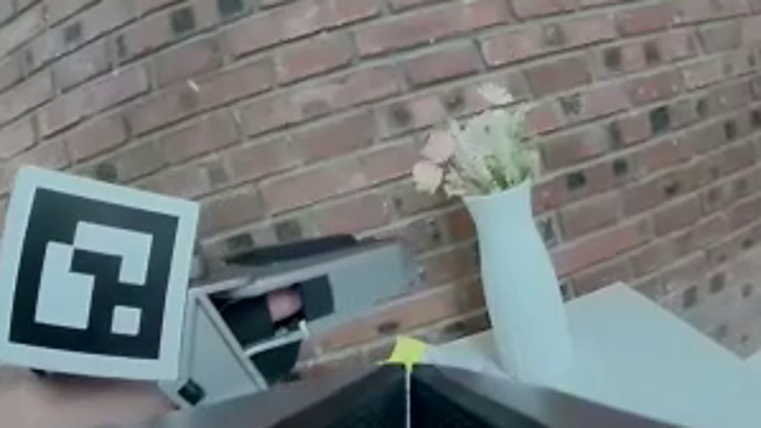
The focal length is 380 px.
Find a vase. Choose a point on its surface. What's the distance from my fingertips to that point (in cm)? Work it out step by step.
Where the fingertips would meet: pixel (388, 369), depth ≈ 10.7 cm
Vase: pixel (517, 268), depth ≈ 40.7 cm
Forward = object depth - fingertip depth = 40.7 - 10.7 = 30.0 cm
Right of the fingertips ≈ 12.2 cm
Down from the fingertips ≈ 3.4 cm
Distance = √(forward² + right² + down²) = √(30.0² + 12.2² + 3.4²) = 32.6 cm
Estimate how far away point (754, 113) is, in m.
0.601
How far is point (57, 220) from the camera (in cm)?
9.6
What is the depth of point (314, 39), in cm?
51.8
